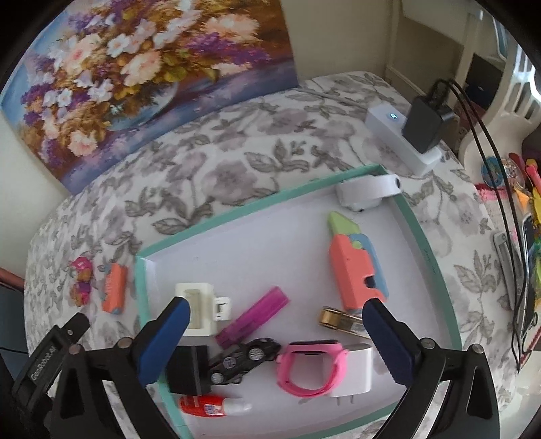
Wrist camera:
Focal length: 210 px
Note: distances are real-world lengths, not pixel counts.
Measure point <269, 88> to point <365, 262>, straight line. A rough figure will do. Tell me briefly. Point <365, 262> lies at a distance from point <269, 88> of about 33cm.
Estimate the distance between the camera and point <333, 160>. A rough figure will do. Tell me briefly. The estimated depth of point <333, 160> from the camera is 24cm.
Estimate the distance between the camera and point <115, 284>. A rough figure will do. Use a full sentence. Seen from the camera, point <115, 284> lies at a depth of 21cm.
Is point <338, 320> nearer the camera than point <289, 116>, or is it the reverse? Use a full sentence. Of point <289, 116> and point <338, 320>, the one nearer the lens is point <338, 320>.
